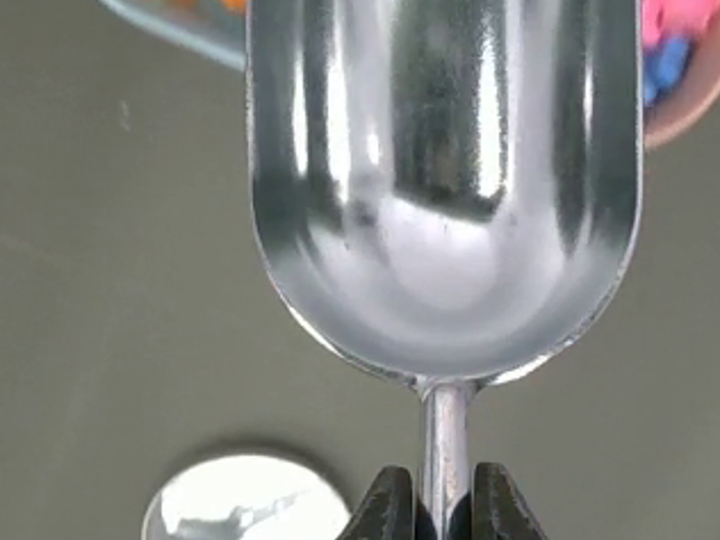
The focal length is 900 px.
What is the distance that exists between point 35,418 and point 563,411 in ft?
0.70

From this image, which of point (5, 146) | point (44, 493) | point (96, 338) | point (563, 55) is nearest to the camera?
point (563, 55)

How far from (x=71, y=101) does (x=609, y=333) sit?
0.21 meters

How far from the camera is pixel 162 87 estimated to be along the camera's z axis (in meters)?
0.32

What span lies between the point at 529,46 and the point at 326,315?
0.05 meters

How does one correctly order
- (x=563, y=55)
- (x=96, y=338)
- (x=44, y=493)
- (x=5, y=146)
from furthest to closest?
(x=44, y=493) > (x=96, y=338) > (x=5, y=146) > (x=563, y=55)

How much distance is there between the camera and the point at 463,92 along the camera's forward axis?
0.12 m

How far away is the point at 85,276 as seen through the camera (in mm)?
340

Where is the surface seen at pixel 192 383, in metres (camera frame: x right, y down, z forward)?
(-0.065, 0.045, 0.358)

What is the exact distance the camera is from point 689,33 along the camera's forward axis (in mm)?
295

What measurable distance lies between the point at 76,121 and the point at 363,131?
8.56 inches

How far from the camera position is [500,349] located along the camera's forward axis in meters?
0.13

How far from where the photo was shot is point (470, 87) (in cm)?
12.2

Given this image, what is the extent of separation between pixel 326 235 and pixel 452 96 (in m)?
0.03

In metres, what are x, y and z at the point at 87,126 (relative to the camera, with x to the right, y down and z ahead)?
(-0.091, -0.047, 0.320)

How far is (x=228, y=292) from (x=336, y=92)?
225mm

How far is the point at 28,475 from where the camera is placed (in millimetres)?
371

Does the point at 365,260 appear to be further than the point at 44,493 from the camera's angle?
No

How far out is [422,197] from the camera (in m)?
0.13

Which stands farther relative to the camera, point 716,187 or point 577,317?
point 716,187

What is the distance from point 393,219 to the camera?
0.13m

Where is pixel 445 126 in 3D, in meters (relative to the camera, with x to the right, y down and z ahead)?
(0.012, -0.019, 0.124)

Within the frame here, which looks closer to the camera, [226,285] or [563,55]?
[563,55]
